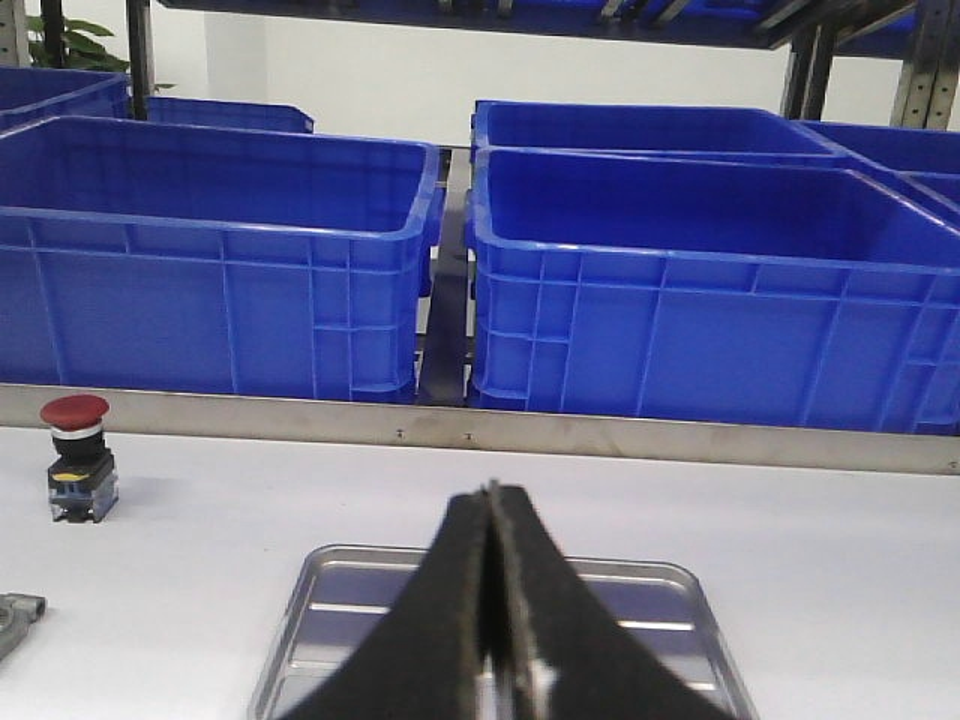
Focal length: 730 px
- If the hand keeps moving straight where it points, how far until the fingertips are level with the tray seen at (348,585)? Answer in a sentence.
- Along where the gripper points, the separation between its tips and the tray seen at (348,585) is 253 millimeters.
- Left or right of the claw is the tray seen at (348,585)? Answer in a sentence.
- For alignment with the tray seen at (348,585), the direction of travel is left.
